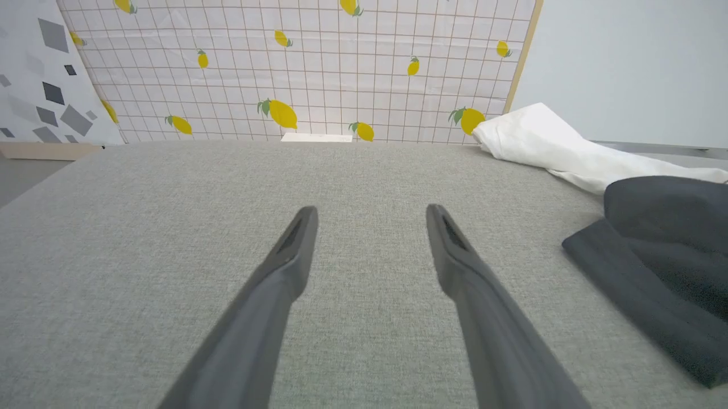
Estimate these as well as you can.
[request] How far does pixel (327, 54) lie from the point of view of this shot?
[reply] ~751 mm.
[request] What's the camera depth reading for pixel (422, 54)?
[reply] ~744 mm.
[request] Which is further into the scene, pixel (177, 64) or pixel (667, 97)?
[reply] Pixel (667, 97).
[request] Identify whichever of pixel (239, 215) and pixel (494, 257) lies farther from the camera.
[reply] Pixel (239, 215).
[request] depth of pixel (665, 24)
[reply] ~818 mm.
